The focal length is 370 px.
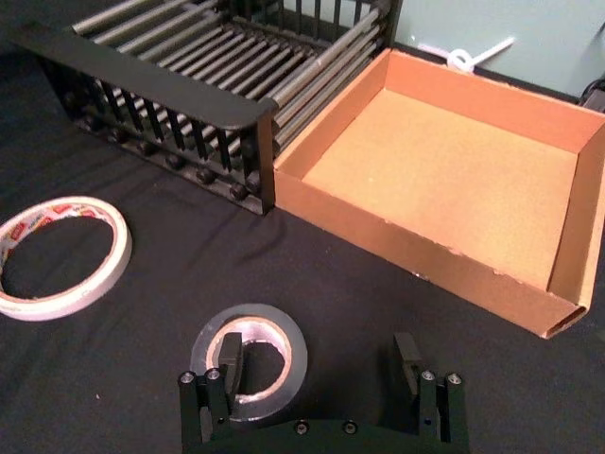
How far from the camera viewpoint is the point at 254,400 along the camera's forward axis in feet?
0.597

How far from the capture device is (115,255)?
9.38 inches

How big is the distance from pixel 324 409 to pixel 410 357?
0.198ft

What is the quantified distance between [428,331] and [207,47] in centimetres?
36.9

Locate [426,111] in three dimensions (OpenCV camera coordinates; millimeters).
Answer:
(118, -118, 359)

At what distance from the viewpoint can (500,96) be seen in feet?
1.071

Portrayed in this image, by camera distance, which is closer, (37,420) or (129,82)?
(37,420)

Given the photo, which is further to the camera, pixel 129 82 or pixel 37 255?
pixel 37 255

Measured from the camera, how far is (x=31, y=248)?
0.255m

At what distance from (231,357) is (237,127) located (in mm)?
117

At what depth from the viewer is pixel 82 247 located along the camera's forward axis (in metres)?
0.256

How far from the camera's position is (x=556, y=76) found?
1.246ft

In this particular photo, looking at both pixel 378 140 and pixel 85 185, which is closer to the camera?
pixel 85 185

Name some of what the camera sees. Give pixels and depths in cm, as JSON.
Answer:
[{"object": "silver tape", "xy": [250, 361], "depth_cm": 20.9}]

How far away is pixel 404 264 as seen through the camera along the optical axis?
0.801 ft

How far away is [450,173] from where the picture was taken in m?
0.305

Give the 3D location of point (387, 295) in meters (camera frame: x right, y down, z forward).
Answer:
(0.052, 0.040, 0.236)

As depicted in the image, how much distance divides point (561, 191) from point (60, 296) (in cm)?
36.5
